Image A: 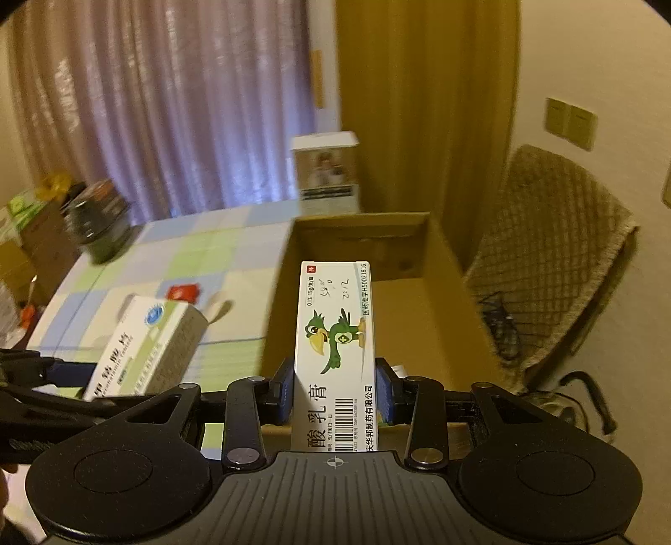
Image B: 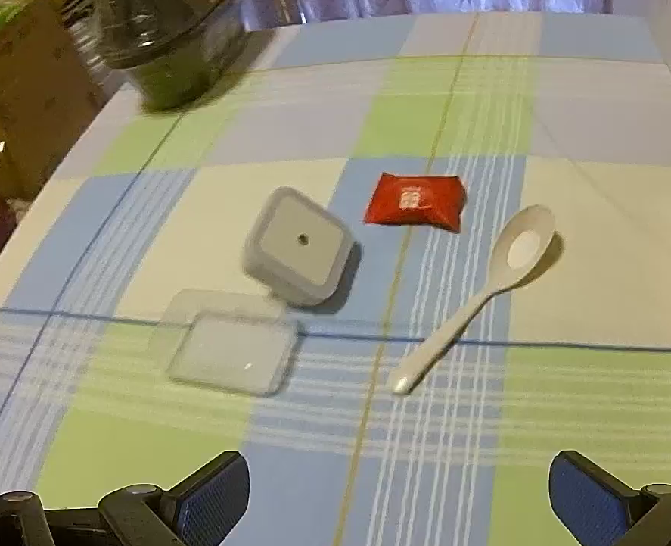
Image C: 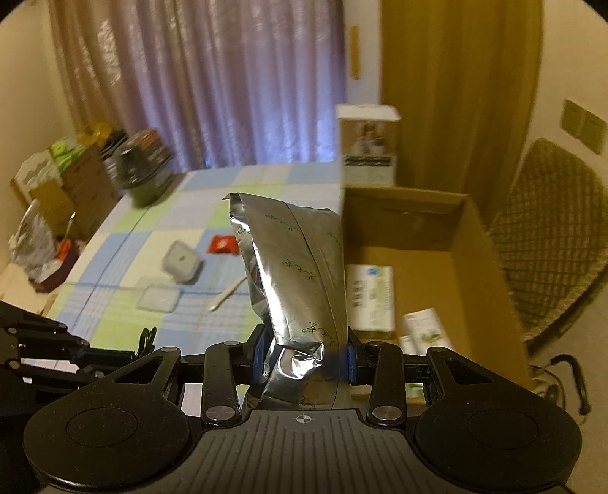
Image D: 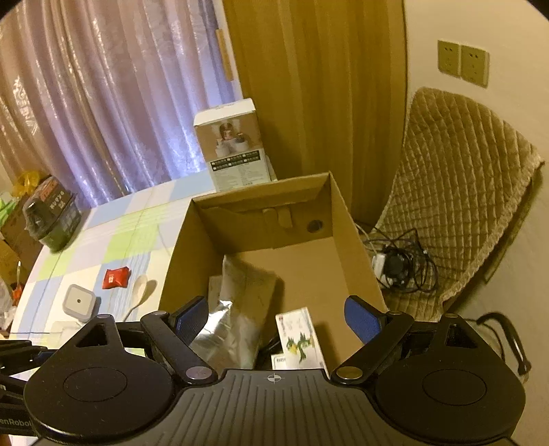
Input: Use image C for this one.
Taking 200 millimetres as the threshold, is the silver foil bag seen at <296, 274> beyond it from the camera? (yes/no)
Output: no
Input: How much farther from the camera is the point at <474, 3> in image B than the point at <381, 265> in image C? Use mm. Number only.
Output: 906
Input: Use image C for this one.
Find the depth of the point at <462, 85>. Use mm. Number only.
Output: 570
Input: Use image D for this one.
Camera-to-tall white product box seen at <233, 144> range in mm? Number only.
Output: 520
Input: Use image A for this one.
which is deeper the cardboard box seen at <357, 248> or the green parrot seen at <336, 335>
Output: cardboard box
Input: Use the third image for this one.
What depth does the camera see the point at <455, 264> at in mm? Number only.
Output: 465
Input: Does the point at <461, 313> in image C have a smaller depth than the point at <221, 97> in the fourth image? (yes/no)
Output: yes
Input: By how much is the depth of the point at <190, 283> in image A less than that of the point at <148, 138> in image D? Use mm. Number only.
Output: 797
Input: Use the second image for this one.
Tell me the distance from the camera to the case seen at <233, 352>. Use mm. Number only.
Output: 369
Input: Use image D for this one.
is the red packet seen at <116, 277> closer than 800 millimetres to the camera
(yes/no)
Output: yes
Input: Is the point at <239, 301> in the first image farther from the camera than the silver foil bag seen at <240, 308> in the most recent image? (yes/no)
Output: yes
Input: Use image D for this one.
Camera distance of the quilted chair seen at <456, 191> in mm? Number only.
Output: 495
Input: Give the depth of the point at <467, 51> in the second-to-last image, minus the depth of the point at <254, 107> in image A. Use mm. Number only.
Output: -834
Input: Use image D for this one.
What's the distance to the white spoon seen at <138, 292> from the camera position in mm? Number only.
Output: 428
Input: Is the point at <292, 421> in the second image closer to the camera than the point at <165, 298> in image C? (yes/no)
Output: yes
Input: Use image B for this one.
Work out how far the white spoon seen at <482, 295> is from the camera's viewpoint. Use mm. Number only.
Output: 346
